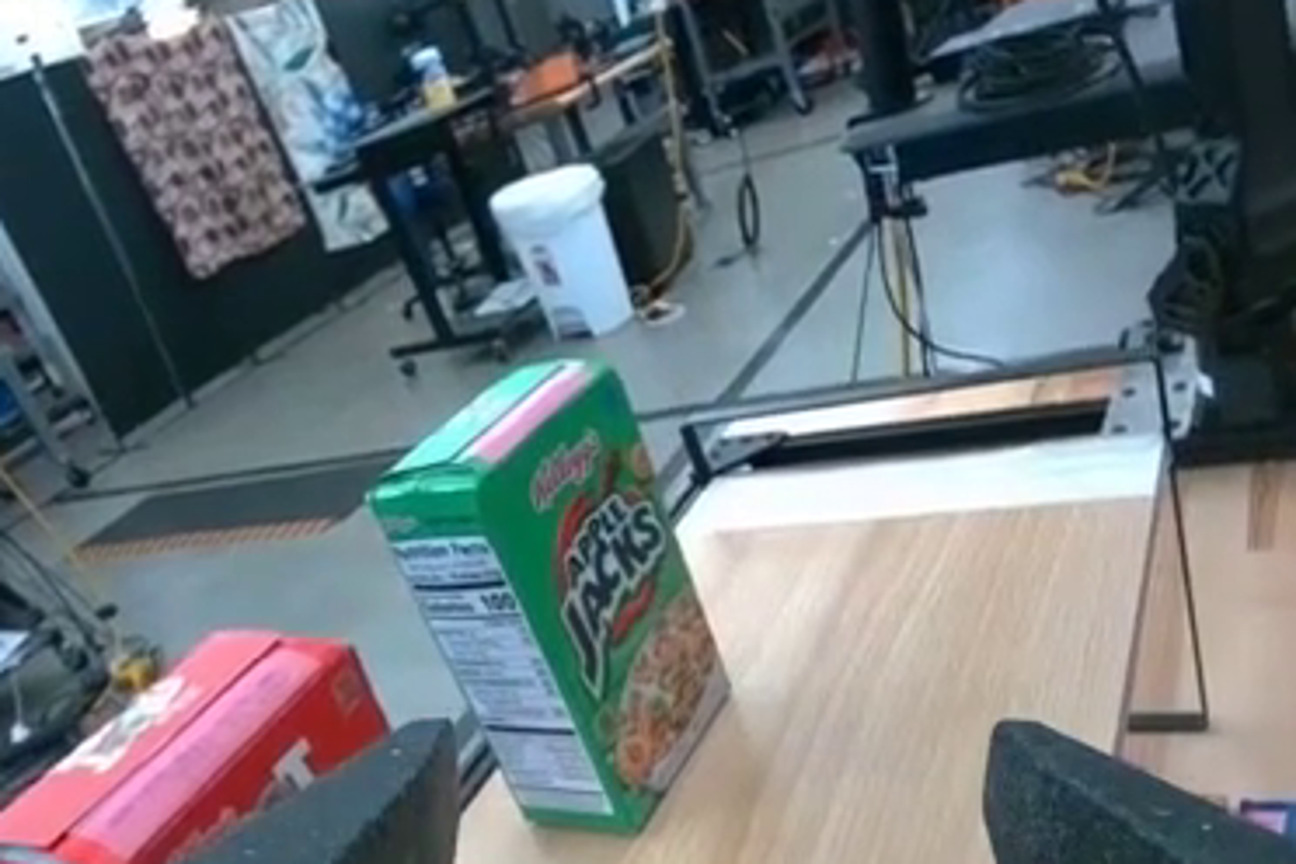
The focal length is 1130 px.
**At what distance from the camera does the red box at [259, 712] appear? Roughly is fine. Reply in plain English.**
Somewhere near 21 cm.

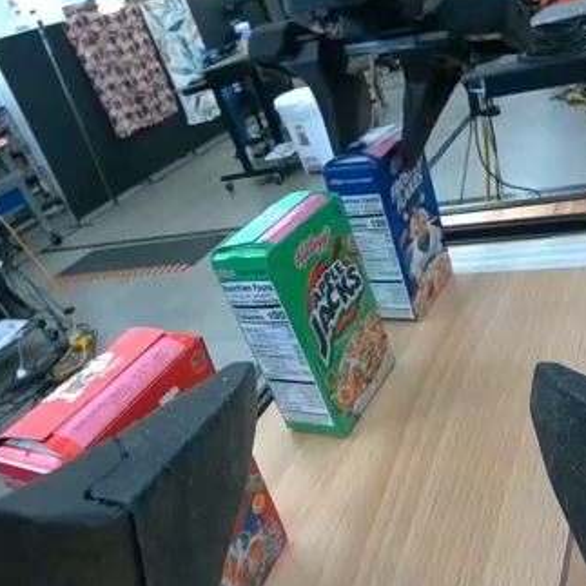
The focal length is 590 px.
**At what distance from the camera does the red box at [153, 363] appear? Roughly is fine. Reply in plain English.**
Somewhere near 22 cm.

